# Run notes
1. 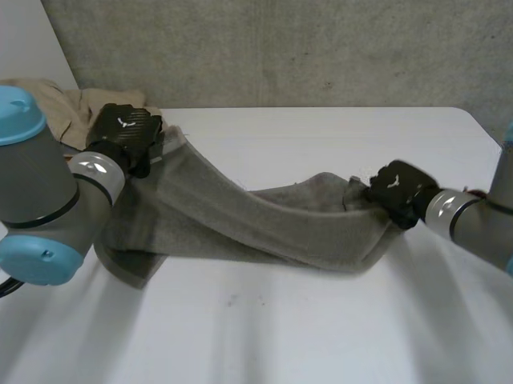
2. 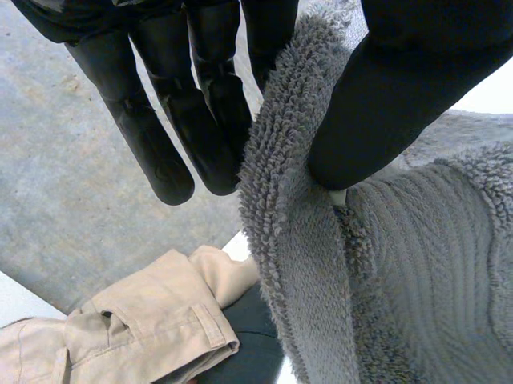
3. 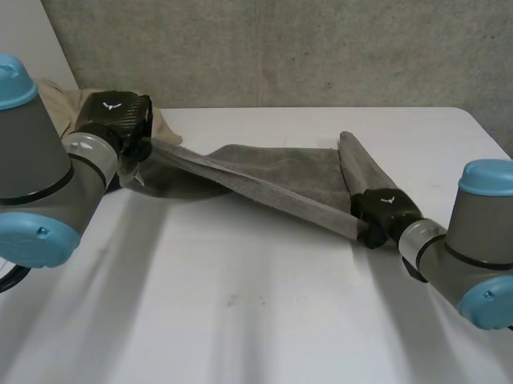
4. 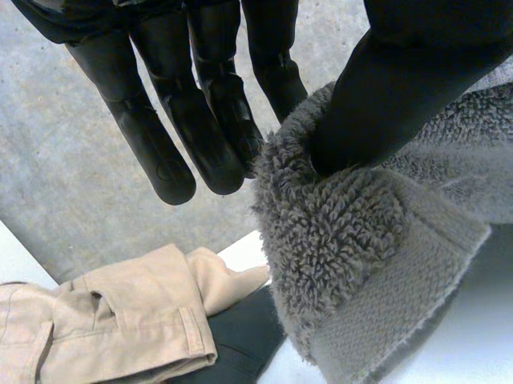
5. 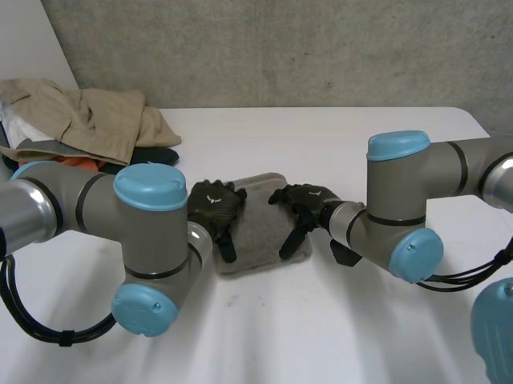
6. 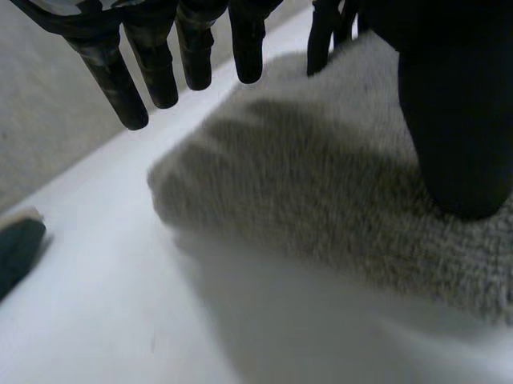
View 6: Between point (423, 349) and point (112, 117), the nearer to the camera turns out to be point (423, 349).
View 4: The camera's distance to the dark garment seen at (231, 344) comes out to three hundred fourteen millimetres.
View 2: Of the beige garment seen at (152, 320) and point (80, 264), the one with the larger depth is point (80, 264).
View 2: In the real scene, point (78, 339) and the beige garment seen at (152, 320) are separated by sixty-two millimetres, point to point.
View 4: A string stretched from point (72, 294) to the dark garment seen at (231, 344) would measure one hundred fifty-seven millimetres.
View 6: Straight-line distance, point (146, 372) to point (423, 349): one hundred twenty-four millimetres.
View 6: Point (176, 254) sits two hundred nine millimetres from the camera.
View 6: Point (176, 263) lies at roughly two hundred three millimetres from the camera.
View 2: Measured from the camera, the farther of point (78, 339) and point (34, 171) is point (34, 171).
